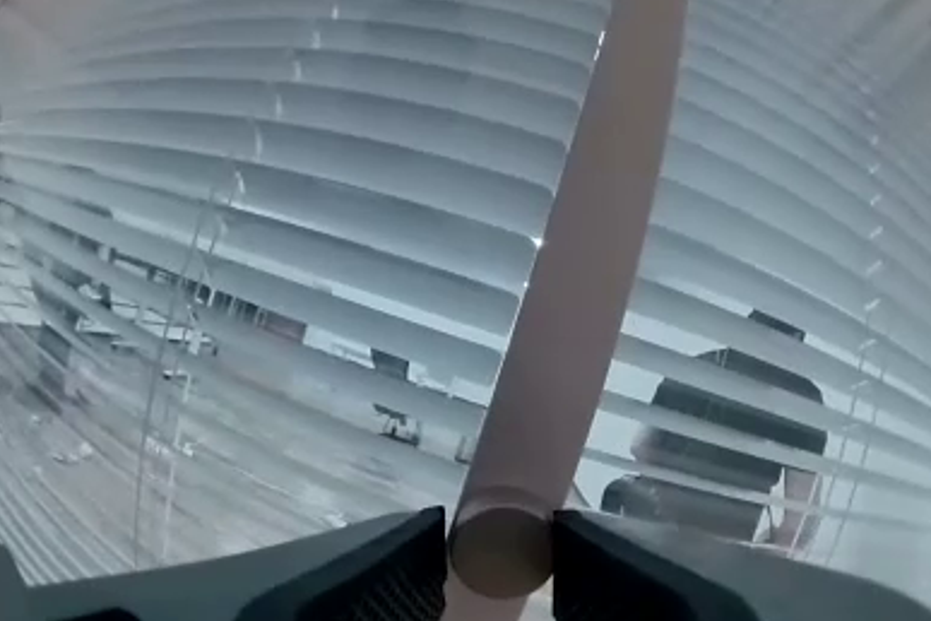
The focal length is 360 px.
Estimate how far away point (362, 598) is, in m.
0.07
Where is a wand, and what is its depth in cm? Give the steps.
Position in the image: (559, 290)
Edges: (515, 323), (612, 352)
Apparent size = √((612 − 515)² + (352 − 323)²) = 101 px
Physical size ≈ 3.5 cm
Depth = focal length × physical size / apparent size = 360 × 3.5 / 101 = 12.5 cm
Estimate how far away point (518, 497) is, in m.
0.11
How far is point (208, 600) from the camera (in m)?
0.04
